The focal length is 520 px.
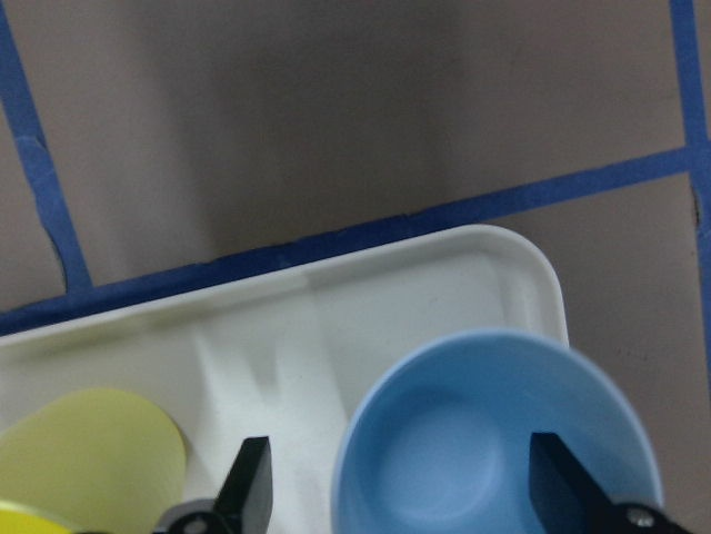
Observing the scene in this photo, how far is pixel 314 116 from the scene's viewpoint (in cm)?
18.5

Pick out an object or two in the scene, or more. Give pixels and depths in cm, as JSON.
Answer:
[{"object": "IKEA cup", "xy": [490, 445], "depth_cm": 19.3}]

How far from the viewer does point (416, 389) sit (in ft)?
0.636

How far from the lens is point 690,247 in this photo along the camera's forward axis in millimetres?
215

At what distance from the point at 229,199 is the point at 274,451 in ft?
0.322

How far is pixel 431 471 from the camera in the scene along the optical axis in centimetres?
19.4

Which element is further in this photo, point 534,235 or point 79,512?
point 534,235

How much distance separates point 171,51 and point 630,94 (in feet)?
0.562

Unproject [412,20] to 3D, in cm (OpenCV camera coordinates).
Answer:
(1.9, -8.9, 18.4)

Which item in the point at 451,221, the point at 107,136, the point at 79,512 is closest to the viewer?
the point at 79,512

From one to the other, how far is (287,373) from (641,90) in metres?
0.176

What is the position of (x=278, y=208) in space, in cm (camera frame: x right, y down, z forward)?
(-2.9, -2.2, 18.8)

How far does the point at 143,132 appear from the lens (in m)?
0.178

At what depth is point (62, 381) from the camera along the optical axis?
7.24 inches

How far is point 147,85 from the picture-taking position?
17.5cm

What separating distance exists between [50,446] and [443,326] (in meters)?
0.135

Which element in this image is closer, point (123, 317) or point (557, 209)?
point (123, 317)

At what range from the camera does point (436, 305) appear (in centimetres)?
20.0
